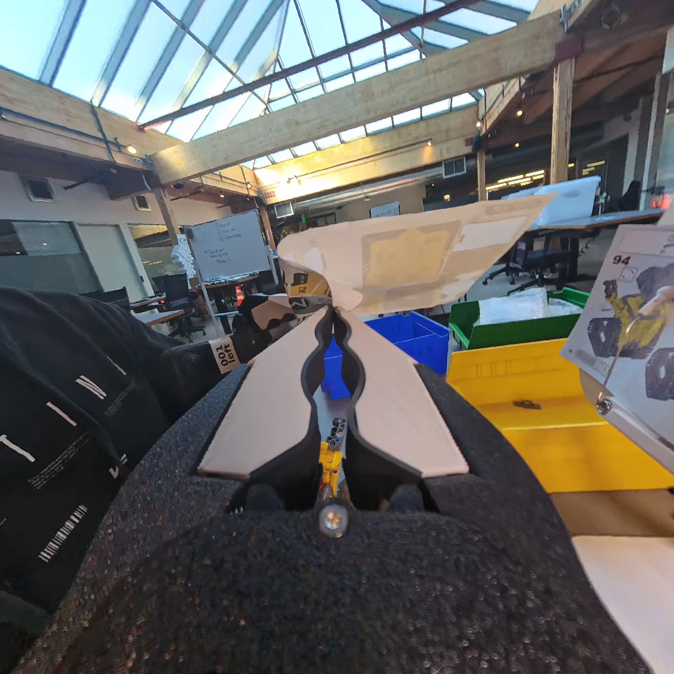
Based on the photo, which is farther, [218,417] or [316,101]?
[316,101]

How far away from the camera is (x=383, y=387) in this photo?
8.6 cm

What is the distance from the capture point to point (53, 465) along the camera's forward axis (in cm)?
28.2

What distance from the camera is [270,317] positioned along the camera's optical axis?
273mm

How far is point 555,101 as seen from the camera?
417.4 cm

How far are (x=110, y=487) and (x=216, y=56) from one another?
7.134 metres

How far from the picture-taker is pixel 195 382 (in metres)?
0.280

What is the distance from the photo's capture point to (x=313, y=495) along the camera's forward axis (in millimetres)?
265

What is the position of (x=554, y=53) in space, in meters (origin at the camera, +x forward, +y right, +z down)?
(4.043, 3.110, -4.053)

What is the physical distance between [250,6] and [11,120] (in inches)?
155.44

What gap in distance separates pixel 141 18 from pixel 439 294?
6479mm

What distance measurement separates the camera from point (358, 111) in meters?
4.679

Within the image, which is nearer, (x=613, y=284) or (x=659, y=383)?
(x=659, y=383)

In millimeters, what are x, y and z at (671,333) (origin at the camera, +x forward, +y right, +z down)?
(188, 223, -2)

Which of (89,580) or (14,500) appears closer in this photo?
(89,580)

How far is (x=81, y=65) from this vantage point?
13.332 ft

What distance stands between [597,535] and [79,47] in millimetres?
6677

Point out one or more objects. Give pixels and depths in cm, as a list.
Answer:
- yellow brick model (330, 459): 27.8 cm
- curled printed sheet (401, 262): 13.9 cm
